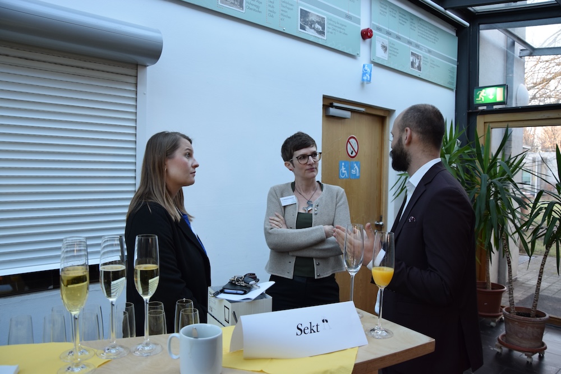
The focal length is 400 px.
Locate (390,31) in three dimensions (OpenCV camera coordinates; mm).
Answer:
(1174, -1670, 4262)

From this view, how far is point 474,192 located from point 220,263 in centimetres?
263

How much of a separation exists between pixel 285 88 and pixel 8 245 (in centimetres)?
218

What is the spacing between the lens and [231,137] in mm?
2879

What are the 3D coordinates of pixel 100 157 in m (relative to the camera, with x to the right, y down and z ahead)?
(-1.02, -0.17, 2.26)

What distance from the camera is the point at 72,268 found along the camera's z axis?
944mm

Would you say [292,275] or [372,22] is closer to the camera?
[292,275]

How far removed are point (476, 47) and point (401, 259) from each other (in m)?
4.77

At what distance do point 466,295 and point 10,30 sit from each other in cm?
231

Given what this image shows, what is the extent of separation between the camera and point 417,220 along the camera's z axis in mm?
1610

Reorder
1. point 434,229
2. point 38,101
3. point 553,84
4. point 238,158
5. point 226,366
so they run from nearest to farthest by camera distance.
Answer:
point 226,366, point 434,229, point 38,101, point 238,158, point 553,84

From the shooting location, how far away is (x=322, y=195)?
245 cm

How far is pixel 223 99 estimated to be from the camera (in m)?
2.82

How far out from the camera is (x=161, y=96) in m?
2.49

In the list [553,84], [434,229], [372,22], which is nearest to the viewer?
[434,229]

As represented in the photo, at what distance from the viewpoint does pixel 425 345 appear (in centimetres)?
116

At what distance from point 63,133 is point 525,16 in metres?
5.43

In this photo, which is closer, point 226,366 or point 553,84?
point 226,366

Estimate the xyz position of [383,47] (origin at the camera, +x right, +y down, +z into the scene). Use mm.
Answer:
(1078, -1463, 4168)

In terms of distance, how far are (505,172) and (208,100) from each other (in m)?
3.00

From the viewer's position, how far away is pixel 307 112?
343 cm

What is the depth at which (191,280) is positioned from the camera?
1.69 m
